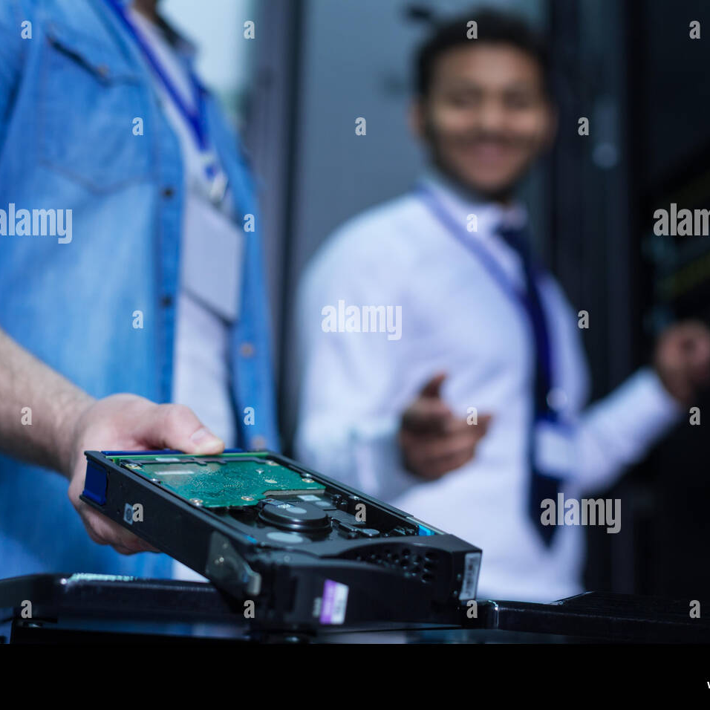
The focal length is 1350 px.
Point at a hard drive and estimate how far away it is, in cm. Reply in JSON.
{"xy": [287, 538], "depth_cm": 70.1}
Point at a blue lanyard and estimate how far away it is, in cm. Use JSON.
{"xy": [510, 290], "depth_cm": 154.0}
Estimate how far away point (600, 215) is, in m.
1.753
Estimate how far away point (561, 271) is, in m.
1.659
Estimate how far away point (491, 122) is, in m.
1.552
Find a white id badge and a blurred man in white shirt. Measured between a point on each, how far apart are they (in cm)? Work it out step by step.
White id badge: pixel (212, 258), depth ≈ 110.9 cm
Blurred man in white shirt: pixel (474, 336), depth ≈ 149.5 cm
Offset across the image ≈ 25.5 cm
Depth offset = 149.5 - 110.9 = 38.6 cm
Total distance = √(offset across the image² + depth offset²) = √(25.5² + 38.6²) = 46.3 cm
